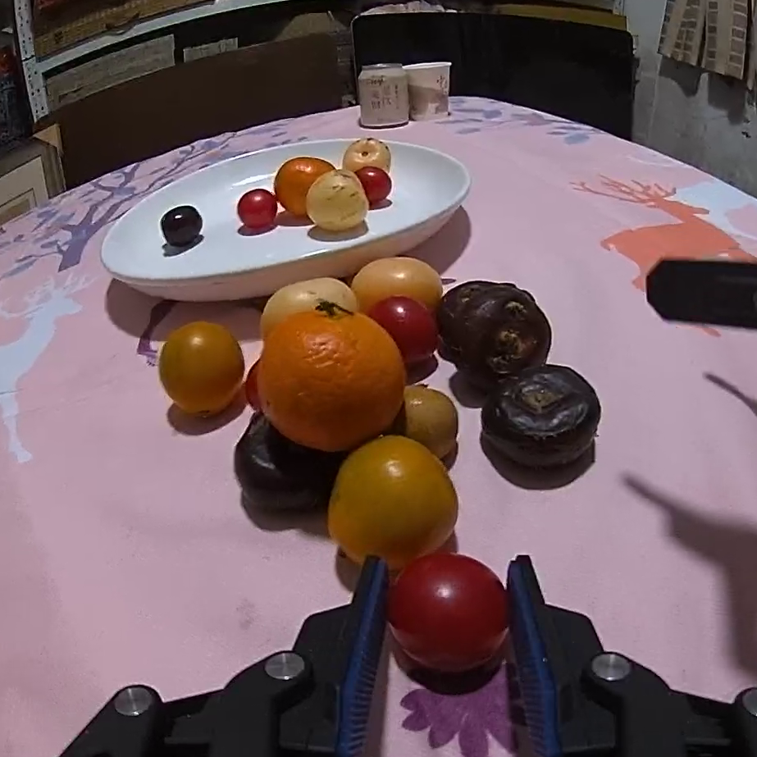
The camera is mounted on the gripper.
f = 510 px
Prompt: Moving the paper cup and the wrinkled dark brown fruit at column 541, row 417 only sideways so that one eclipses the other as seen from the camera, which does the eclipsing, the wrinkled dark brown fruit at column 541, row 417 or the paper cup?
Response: the wrinkled dark brown fruit

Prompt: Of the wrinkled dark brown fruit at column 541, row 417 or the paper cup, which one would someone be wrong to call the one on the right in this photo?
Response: the paper cup

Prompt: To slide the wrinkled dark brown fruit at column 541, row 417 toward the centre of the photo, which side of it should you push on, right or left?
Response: right

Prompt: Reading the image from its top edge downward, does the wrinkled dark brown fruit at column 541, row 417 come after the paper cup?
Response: yes

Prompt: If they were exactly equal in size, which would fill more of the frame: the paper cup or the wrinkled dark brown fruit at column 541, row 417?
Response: the wrinkled dark brown fruit

